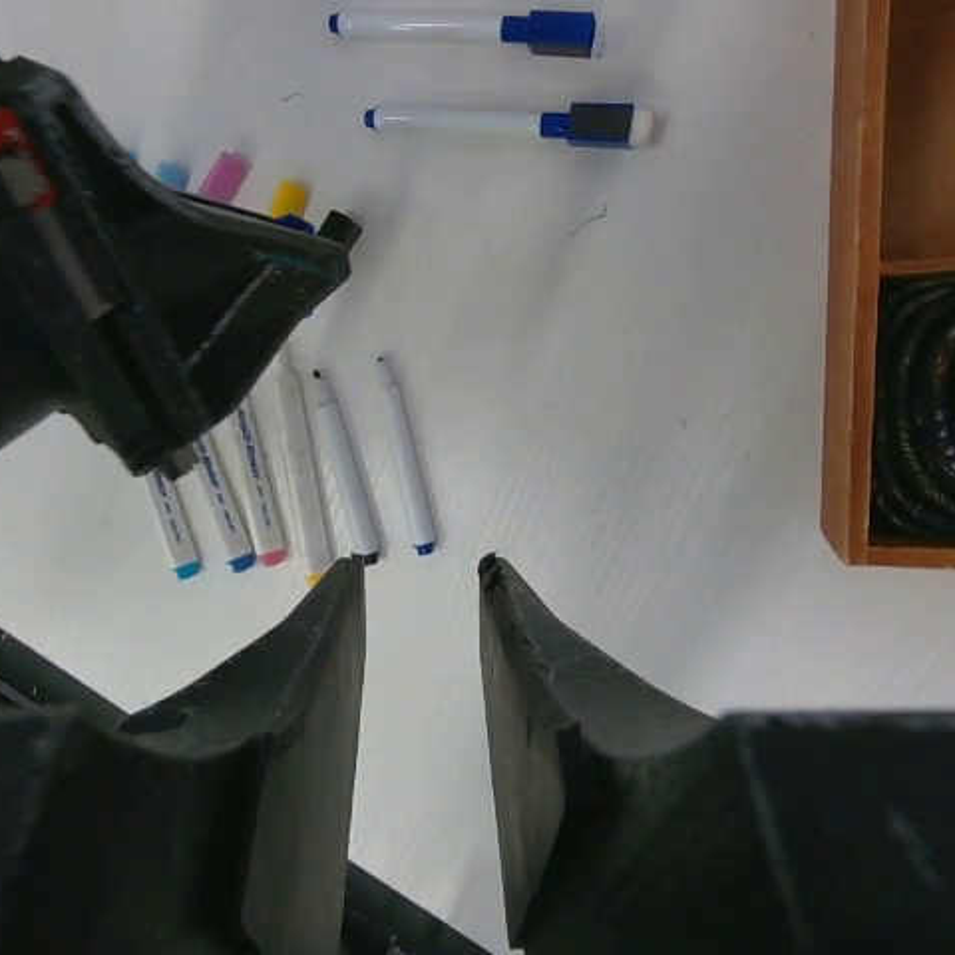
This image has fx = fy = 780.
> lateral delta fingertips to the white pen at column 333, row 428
left by 3.9 cm
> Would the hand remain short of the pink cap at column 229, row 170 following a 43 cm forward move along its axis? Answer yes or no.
no
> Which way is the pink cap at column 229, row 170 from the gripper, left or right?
left
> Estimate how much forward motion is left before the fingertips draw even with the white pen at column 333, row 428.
14.5 cm
